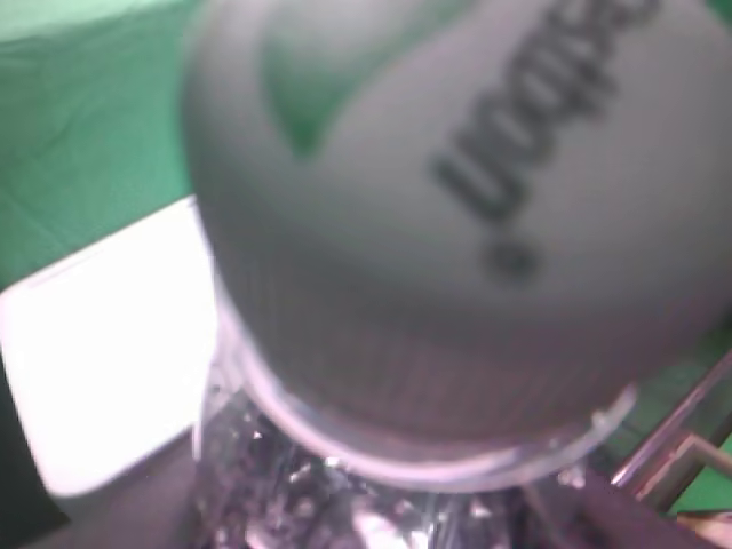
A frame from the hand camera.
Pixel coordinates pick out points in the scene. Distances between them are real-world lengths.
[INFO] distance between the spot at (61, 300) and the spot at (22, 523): 20.4 cm.
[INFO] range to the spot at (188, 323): 30.9 cm.
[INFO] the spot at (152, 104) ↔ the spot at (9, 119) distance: 9.5 cm.
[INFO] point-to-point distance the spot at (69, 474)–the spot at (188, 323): 10.2 cm.
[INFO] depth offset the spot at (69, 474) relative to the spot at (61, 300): -14.4 cm.
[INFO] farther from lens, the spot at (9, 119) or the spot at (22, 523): The spot at (22, 523).
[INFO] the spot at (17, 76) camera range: 36.6 cm.
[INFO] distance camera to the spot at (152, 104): 42.6 cm.
